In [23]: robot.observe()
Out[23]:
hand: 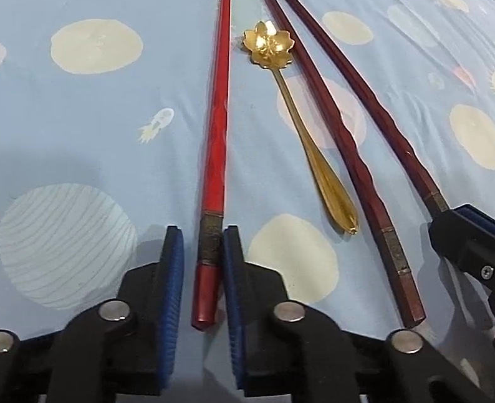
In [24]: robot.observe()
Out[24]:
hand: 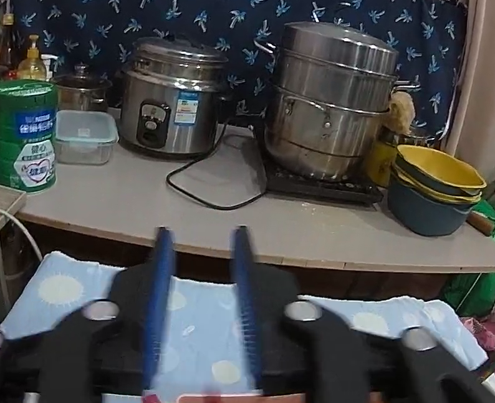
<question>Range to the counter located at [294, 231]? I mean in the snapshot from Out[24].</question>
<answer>About 71.5cm.</answer>
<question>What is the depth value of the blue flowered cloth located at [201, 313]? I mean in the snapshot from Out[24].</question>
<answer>Somewhere near 50.1cm.</answer>
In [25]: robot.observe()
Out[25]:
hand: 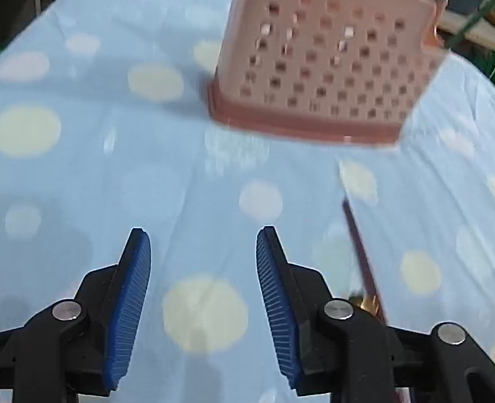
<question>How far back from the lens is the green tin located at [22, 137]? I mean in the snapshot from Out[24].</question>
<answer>Looks like 55.4cm.</answer>
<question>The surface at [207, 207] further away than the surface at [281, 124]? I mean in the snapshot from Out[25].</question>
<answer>No.</answer>
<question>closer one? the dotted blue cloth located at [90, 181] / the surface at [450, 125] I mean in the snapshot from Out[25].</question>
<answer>The dotted blue cloth located at [90, 181] is closer.</answer>
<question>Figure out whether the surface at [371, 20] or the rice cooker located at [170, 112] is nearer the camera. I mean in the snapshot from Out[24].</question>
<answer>The rice cooker located at [170, 112], I think.</answer>
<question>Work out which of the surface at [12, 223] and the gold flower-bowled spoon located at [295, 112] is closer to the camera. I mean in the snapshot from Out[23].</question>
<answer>The surface at [12, 223] is closer.</answer>
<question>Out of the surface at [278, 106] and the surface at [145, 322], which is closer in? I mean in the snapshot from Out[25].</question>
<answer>The closer one is the surface at [145, 322].</answer>
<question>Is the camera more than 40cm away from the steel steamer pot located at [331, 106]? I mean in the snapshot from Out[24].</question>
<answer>Yes.</answer>
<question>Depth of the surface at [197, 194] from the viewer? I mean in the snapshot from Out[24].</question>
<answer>Approximately 76.1cm.</answer>
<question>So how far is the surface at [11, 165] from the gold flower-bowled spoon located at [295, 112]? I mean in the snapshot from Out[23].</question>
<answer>12.4cm or so.</answer>
